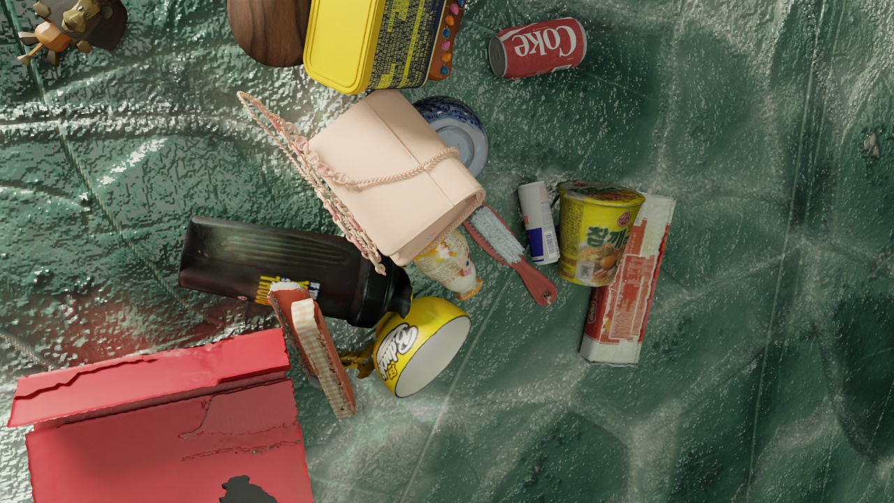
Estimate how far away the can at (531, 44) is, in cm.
69.4
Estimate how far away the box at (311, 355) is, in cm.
63.6
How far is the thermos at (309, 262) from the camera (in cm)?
64.7
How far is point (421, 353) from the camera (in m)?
0.671
